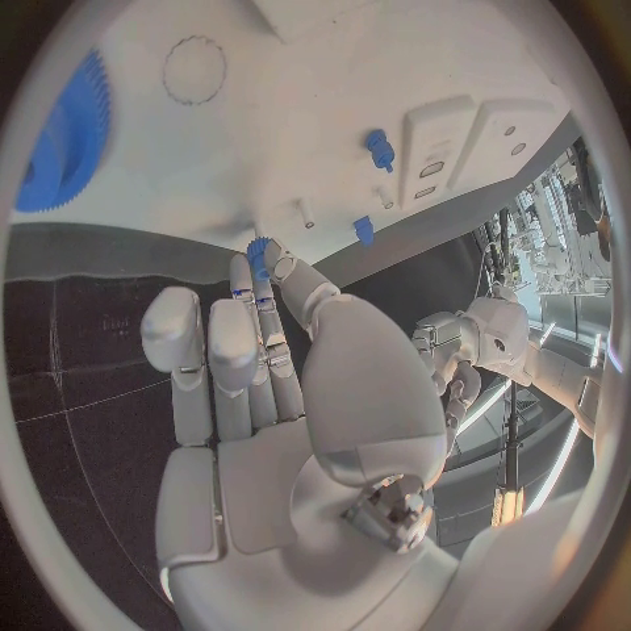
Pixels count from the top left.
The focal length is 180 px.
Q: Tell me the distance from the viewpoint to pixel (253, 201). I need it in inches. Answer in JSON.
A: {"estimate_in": 4.3}
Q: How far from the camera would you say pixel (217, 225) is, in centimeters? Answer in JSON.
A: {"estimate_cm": 11.5}
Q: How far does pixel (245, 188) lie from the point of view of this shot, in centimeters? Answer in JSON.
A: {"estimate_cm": 9.5}
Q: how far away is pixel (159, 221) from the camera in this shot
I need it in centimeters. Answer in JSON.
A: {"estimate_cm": 8.2}
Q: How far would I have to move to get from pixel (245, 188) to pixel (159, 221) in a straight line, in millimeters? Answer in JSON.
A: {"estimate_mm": 59}
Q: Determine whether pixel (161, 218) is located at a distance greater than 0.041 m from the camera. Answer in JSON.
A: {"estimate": true}
